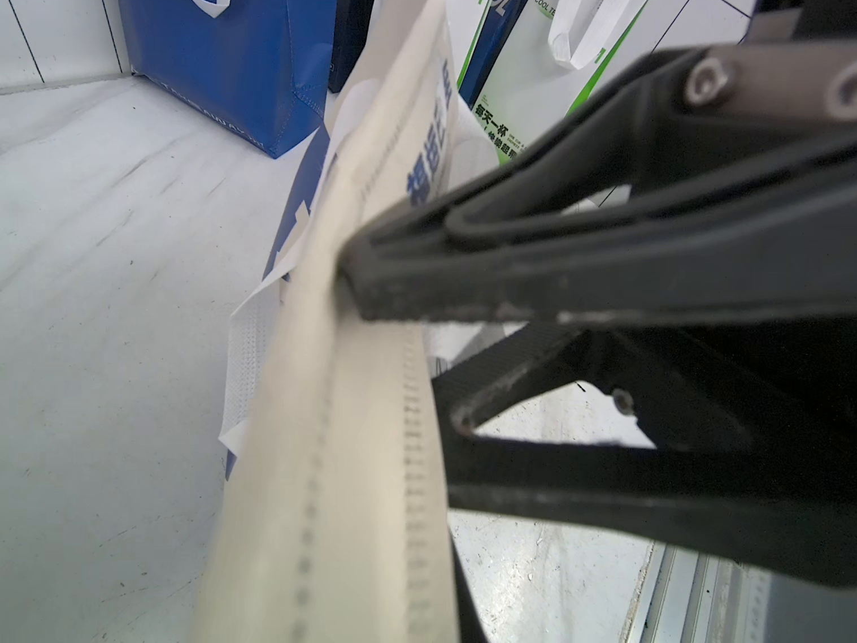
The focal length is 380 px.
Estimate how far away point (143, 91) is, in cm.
41.9
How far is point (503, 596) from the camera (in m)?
0.271
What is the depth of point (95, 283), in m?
0.290
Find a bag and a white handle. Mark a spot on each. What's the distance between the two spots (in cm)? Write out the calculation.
Bag: at (239, 52), depth ≈ 36.0 cm
White handle: at (213, 8), depth ≈ 34.2 cm
Offset in the image plane ≈ 3.0 cm
Depth offset = 36.0 − 34.2 = 1.8 cm
Straight-line distance = √(offset in the image plane² + depth offset²) = √(3.0² + 1.8²) = 3.5 cm
